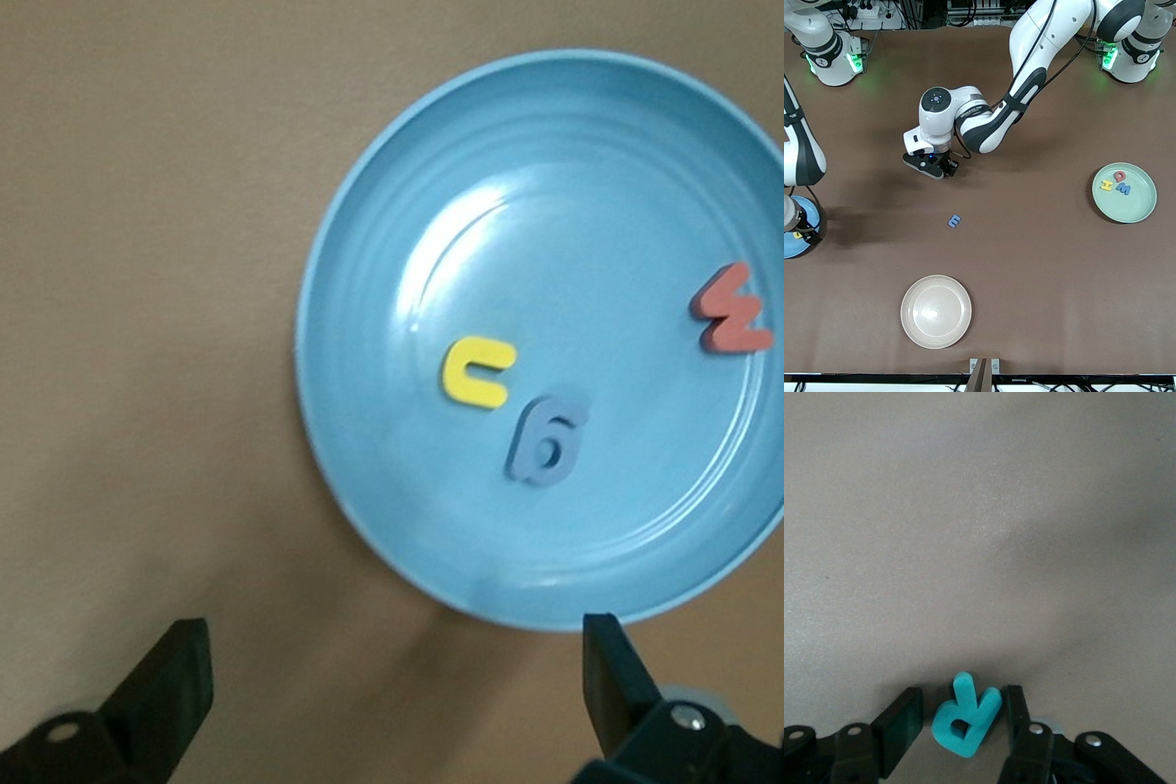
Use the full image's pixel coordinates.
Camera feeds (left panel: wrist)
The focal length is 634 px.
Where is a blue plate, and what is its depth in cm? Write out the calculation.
Position in the image: (567, 335)
Endpoints: (568, 50), (568, 630)
Size in the image = 630 - 50 = 580 px
Physical size ~ 19.6 cm
Distance = focal length * physical size / size in the image = 634 * 19.6 / 580 = 21.4 cm
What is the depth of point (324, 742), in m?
0.23
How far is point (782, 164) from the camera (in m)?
0.22
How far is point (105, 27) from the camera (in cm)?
20.2
